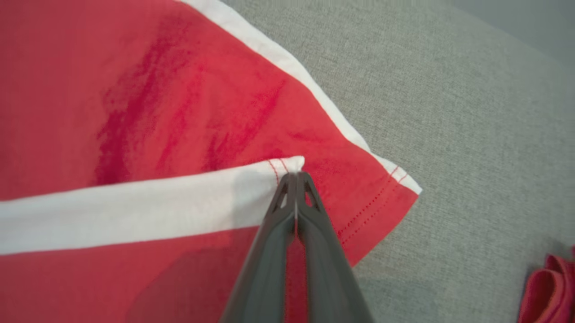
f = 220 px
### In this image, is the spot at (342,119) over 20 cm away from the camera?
No.

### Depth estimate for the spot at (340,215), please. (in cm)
11.4 cm, roughly.

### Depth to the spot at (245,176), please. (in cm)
Looks like 10.0 cm.

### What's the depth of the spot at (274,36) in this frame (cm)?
I'd say 13.7 cm.

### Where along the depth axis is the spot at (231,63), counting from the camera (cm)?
It's roughly 11.5 cm from the lens.

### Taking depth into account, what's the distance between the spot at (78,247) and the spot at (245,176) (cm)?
Around 7.3 cm, point to point.

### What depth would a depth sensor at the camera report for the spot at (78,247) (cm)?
It's about 8.7 cm away.

